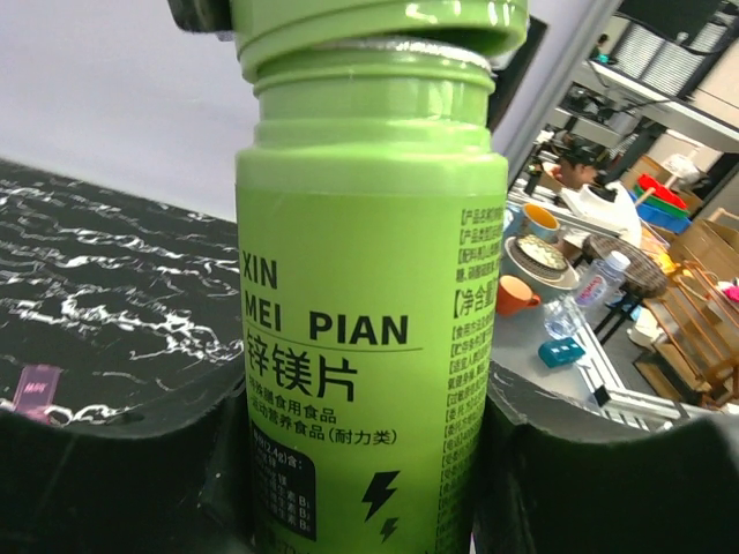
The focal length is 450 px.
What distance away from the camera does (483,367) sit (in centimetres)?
8.4

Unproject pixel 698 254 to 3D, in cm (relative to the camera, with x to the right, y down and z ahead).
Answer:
(225.0, -18.4, 306.5)

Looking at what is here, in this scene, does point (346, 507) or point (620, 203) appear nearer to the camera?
point (346, 507)

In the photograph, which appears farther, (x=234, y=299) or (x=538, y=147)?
(x=538, y=147)

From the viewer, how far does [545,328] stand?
82.5 centimetres

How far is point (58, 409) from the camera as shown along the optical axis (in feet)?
1.387

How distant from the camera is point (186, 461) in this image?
6.6 centimetres

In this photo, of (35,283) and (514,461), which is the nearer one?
(514,461)

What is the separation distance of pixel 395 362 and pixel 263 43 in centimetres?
5.2

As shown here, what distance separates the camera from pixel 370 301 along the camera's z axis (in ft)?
0.219

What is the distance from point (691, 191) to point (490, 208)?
492.7 cm

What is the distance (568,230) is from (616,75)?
0.650m

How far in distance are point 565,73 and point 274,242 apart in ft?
2.501

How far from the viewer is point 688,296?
2.333m

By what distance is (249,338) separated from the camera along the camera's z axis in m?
0.081

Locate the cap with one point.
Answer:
[381, 23]

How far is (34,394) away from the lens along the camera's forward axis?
1.311 ft

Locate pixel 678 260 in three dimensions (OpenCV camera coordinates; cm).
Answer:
(214.4, -14.7, 310.9)
